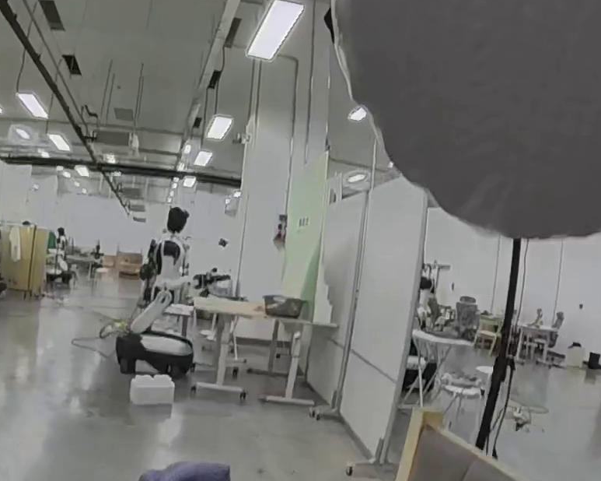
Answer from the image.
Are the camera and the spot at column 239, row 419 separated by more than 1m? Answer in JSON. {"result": true}
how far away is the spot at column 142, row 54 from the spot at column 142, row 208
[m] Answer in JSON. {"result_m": 2.586}
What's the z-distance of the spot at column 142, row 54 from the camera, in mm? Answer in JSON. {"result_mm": 6529}
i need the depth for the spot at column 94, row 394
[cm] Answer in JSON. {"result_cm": 285.2}
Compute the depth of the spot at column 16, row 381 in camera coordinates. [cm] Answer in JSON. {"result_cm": 273.2}
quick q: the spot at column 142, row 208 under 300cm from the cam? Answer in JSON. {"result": false}
